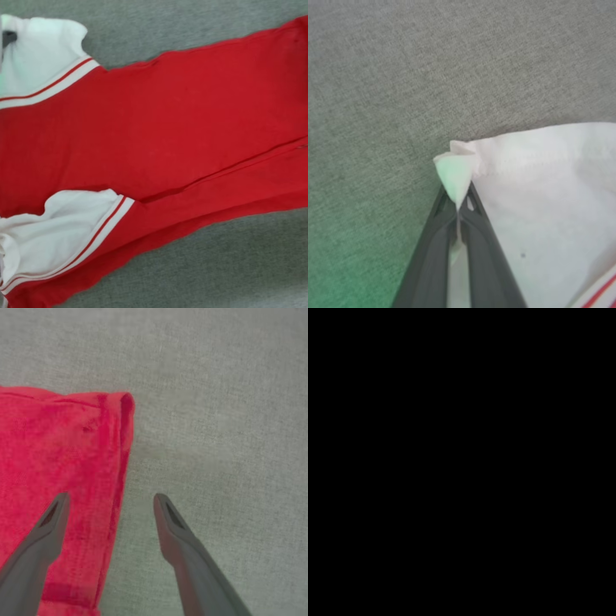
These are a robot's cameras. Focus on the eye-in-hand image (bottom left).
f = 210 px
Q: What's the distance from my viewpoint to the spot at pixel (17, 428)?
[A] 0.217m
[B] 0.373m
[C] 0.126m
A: C
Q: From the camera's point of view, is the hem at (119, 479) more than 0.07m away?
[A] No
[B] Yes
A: B
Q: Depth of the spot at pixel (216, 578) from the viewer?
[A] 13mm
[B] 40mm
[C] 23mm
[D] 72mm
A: D
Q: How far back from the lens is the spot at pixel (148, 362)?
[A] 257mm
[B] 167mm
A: B
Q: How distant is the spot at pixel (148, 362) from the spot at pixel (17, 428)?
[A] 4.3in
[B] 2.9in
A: A
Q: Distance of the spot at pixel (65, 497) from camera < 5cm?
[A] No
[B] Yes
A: A
